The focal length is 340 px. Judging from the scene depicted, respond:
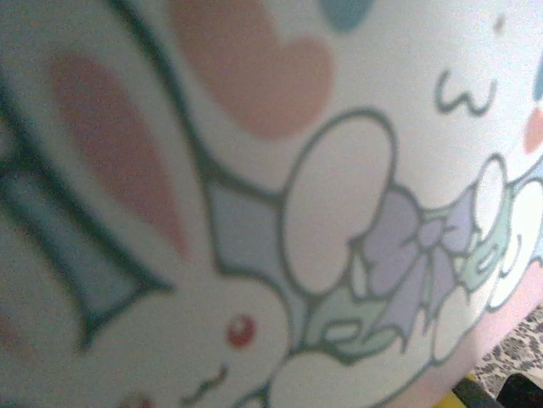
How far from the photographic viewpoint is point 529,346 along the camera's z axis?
0.474 m

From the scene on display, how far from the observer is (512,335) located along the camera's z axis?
490mm
